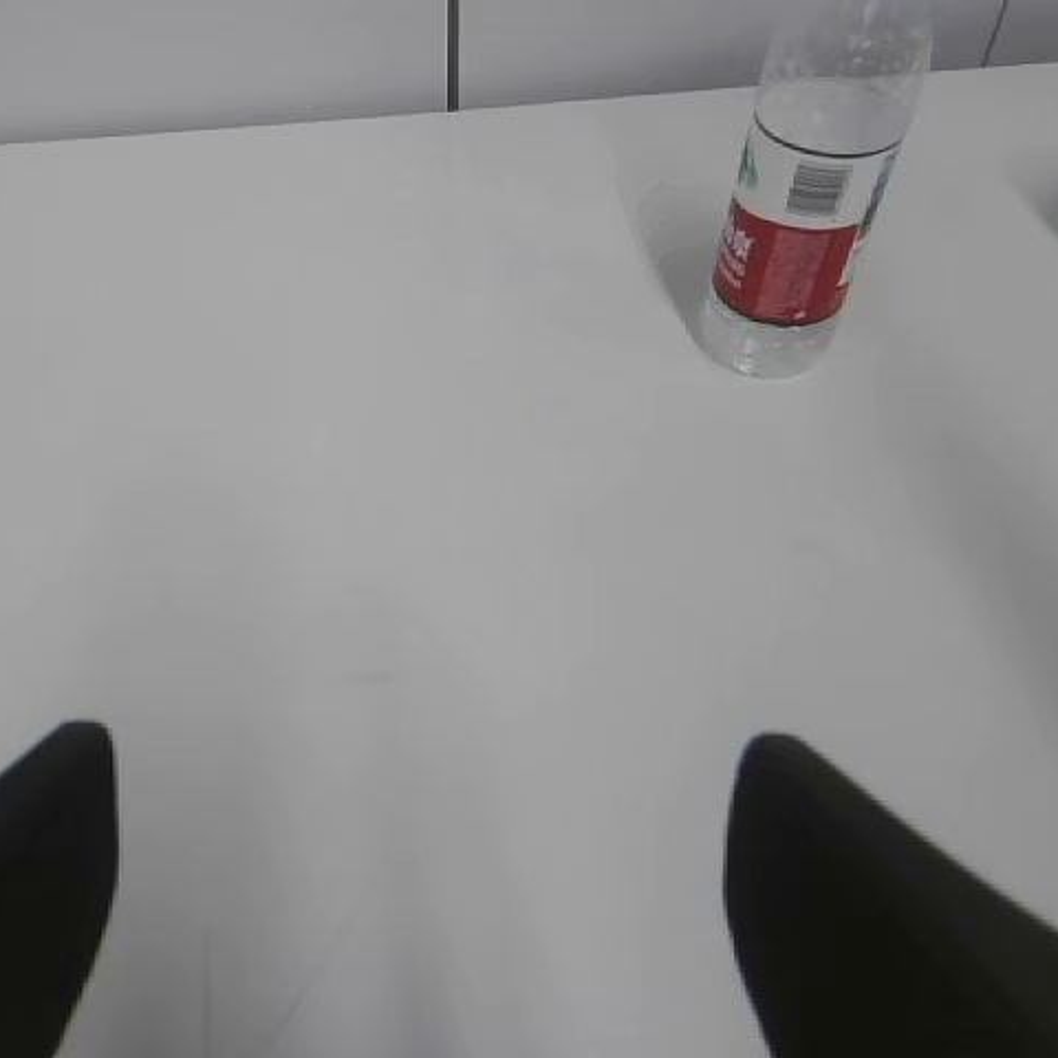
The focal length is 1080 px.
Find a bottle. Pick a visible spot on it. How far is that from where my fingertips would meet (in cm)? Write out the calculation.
Where the fingertips would meet: at (436, 812), depth ≈ 12.0 cm
Bottle: at (849, 60), depth ≈ 41.1 cm
Forward = object depth − fingertip depth = 41.1 − 12.0 = 29.1 cm
Right of the fingertips ≈ 16.2 cm
Down from the fingertips ≈ -19.8 cm
Straight-line distance = √(forward² + right² + down²) = √(29.1² + 16.2² + (-19.8)²) = 38.7 cm
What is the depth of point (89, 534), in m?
0.451
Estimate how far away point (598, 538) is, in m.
0.447
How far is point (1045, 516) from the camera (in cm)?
44.8
